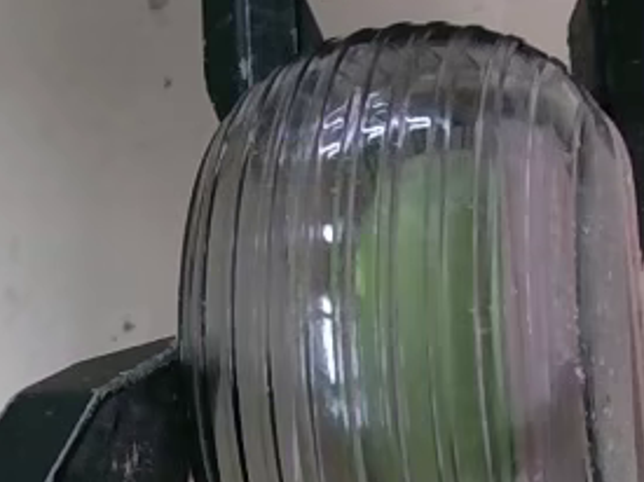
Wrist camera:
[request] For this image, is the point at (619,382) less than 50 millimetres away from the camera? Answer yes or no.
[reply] No
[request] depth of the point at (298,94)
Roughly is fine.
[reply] Roughly 103 millimetres
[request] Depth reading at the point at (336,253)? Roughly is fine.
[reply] Roughly 89 millimetres
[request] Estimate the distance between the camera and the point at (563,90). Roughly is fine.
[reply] Roughly 99 millimetres
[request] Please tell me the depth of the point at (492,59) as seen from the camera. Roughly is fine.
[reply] Roughly 99 millimetres
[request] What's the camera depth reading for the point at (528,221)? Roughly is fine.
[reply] Roughly 88 millimetres
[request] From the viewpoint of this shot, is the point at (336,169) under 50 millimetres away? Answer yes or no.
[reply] No
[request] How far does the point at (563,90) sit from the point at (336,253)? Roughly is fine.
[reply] Roughly 32 millimetres
